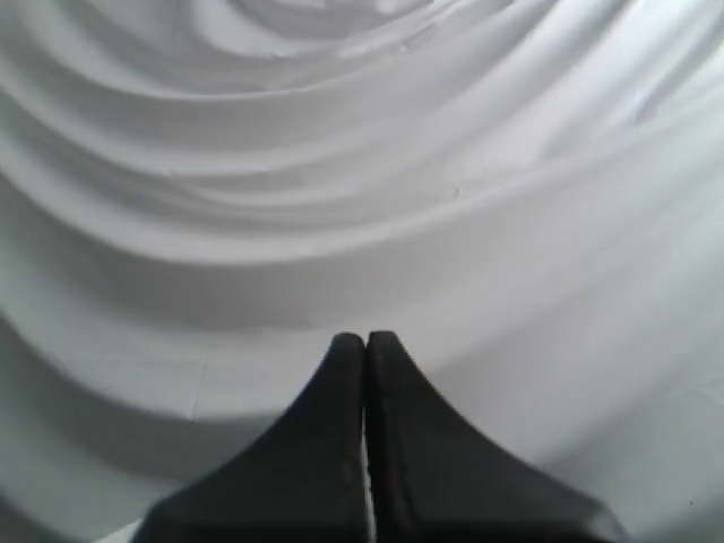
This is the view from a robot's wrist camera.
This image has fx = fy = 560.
- Give the 3D distance separating the point at 207,115 and the point at 146,459. In inches, please. Round it. Just the number.
= 24
- Camera-to-point at 493,143 range? In inches, please. Round it. Just the number.
= 36
- What's the camera depth reading for the point at 127,82? In inches, please. Round it. Just the number.
= 37
- Tell me the distance from the viewpoint to the point at 407,89. In inches, please. Round it. Just the number.
= 38
- I want to know how far the point at 582,417 is from the camera. In inches, please. Round it. Just the number.
= 34
- Calculate the distance from the point at 493,143 to the point at 582,417. In inches, please. Round it. Just the number.
= 18
- How far away does the point at 639,420 sit from the point where this was shot? In inches, please. Round it. Just the number.
= 33
- Distance, the point at 407,89 to the point at 127,82? In inches, please. Round it. Just the number.
= 18
